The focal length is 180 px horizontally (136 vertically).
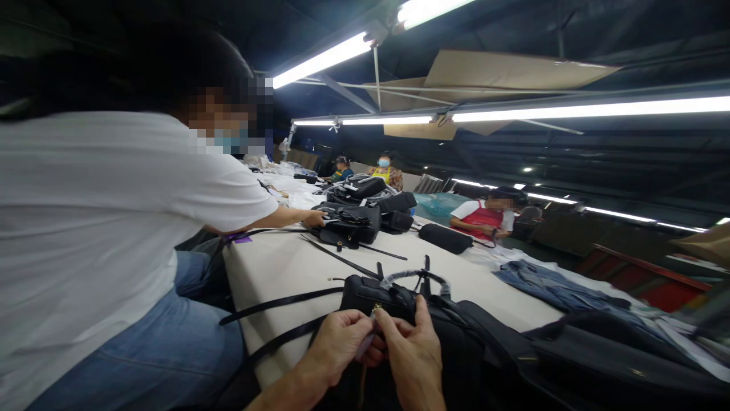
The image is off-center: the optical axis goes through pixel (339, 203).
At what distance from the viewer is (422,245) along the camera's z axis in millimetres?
1026

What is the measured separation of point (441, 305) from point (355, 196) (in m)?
1.037

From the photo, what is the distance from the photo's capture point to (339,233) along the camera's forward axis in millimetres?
859

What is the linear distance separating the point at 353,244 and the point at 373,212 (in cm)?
23.1

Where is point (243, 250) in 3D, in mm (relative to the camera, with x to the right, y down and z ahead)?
(-321, 209, 601)

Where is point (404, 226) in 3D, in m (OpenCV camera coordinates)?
(0.428, 0.196, 1.166)

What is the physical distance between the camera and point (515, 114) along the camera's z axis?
119.7 cm

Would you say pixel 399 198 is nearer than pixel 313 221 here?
No

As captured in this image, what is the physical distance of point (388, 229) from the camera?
3.502 ft

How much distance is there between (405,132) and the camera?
182.9 centimetres

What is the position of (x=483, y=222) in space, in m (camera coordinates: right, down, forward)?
(1.287, 0.221, 1.599)

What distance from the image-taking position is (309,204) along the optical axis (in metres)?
1.120

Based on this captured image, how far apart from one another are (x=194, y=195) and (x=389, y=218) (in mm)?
914

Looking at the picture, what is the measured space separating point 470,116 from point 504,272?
4.340 ft

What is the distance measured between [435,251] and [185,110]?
3.852ft

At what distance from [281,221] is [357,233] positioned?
389 mm

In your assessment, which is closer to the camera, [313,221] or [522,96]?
[313,221]

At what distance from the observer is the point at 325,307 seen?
0.435m

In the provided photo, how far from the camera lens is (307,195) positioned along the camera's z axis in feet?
4.059

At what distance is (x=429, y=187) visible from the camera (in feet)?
10.424
